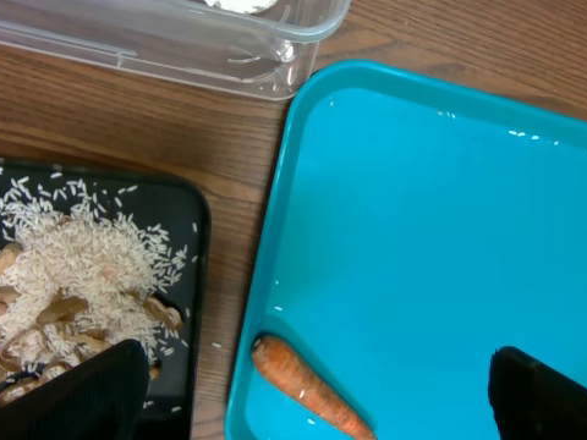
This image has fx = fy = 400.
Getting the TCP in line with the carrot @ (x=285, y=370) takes two centimetres left and thirteen centimetres down.
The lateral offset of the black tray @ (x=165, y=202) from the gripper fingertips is ten centimetres left.
